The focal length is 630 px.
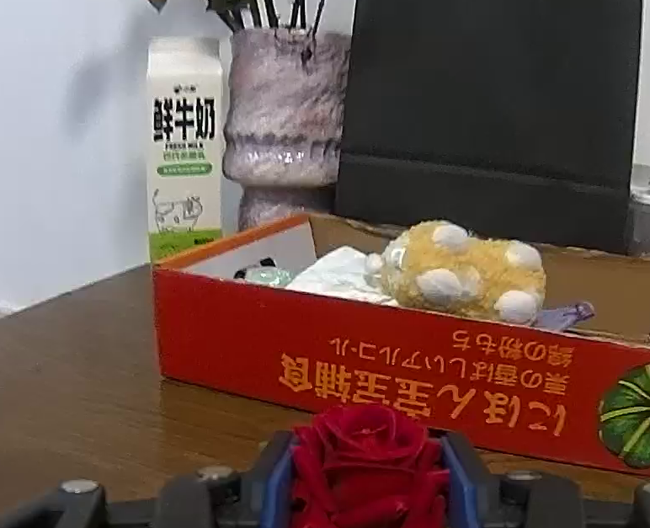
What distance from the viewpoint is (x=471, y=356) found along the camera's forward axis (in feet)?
0.970

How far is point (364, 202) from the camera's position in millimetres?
553

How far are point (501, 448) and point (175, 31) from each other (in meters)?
0.635

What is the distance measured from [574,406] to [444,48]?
1.105ft

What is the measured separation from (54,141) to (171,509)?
86.7cm

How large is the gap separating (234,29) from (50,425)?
41.7 centimetres

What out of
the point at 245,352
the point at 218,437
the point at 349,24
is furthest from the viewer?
the point at 349,24

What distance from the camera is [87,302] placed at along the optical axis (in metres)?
0.518

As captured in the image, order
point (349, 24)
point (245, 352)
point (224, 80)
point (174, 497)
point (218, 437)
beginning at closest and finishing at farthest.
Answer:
point (174, 497), point (218, 437), point (245, 352), point (224, 80), point (349, 24)

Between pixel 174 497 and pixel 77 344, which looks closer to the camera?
pixel 174 497

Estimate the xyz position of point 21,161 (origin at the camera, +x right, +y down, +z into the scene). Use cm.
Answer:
(-46.7, -16.1, 87.4)

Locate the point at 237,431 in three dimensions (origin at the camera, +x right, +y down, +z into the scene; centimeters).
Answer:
(-4.7, 8.8, 32.1)

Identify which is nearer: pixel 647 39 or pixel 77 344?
pixel 77 344

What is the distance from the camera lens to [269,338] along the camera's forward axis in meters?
0.338

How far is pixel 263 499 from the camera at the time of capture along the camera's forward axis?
10.0 cm

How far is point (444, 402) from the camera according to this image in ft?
1.010

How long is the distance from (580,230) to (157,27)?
0.561 meters

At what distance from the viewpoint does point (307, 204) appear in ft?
1.923

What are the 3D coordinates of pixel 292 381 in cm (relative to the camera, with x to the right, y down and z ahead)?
(-1.8, 6.4, 33.9)

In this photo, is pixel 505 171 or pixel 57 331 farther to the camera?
pixel 505 171

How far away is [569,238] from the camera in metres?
0.485

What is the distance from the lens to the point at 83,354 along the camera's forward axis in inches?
16.10

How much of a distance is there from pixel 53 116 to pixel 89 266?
22.5cm
